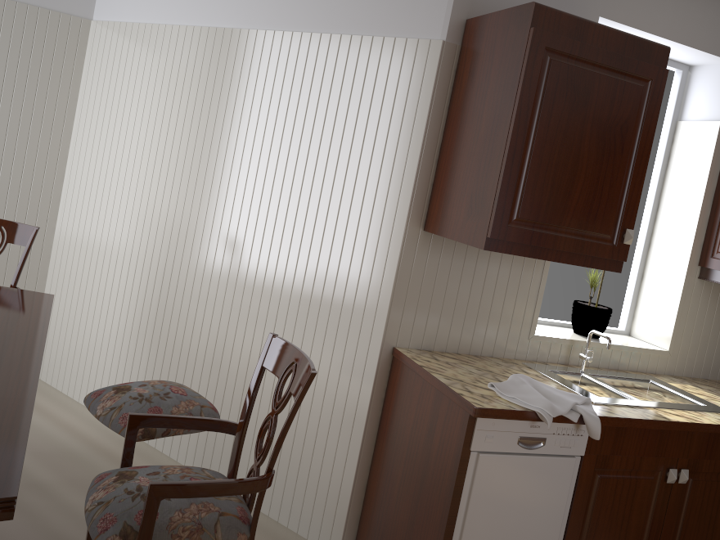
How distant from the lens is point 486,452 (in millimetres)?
2217

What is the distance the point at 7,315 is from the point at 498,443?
1586mm

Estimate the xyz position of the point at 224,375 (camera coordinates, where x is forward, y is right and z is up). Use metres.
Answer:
(3.16, -0.58, -0.45)

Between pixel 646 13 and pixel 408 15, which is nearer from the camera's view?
pixel 408 15

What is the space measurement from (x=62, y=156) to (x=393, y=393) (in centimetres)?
236

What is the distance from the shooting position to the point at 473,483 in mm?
2209

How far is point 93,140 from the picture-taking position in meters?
3.76

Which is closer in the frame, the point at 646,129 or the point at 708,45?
the point at 646,129

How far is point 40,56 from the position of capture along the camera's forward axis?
3.76 metres

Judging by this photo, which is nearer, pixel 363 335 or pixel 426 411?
pixel 426 411

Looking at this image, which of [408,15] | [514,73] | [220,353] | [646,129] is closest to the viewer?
[514,73]

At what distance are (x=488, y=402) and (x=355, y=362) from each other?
673 millimetres

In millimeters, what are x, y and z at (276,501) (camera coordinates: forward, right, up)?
(2969, -335, -922)

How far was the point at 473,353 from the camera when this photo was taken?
2827 millimetres

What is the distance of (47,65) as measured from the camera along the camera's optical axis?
3777 millimetres

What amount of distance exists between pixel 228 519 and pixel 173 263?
6.03 ft

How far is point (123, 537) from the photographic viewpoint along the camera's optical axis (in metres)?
1.61

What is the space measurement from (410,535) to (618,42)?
5.69 ft

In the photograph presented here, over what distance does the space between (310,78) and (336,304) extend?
0.92 m

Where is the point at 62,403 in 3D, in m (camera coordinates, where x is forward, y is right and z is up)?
(3.72, -1.50, -0.67)

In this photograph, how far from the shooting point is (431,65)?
8.40ft

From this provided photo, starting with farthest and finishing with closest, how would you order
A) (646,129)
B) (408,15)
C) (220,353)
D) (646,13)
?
(220,353), (646,13), (408,15), (646,129)

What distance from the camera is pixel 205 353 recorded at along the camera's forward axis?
3.23m
